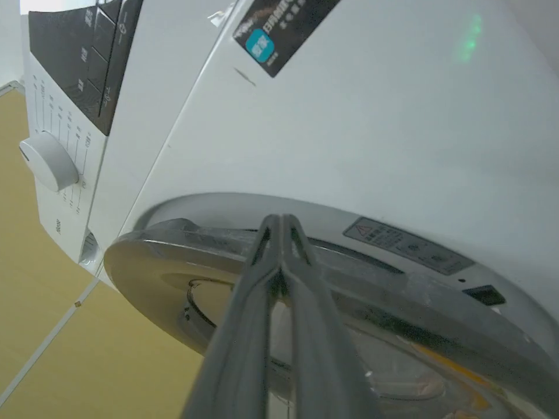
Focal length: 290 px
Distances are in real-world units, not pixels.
**Question:** How far do you reckon the spot at pixel (143, 176) is from the spot at pixel (370, 215)? Use a full sentence.
**Answer:** The Euclidean distance from the spot at pixel (143, 176) to the spot at pixel (370, 215) measures 17.5 cm.

**Question:** How far do you reckon the spot at pixel (306, 77) is from the spot at pixel (415, 172)? Use a full sentence.
**Answer:** The Euclidean distance from the spot at pixel (306, 77) to the spot at pixel (415, 172) measures 6.8 cm.

**Question:** How far do you reckon the spot at pixel (223, 142) is from the spot at pixel (335, 27)? Use a full sentence.
**Answer:** The Euclidean distance from the spot at pixel (223, 142) to the spot at pixel (335, 27) measures 8.8 cm.

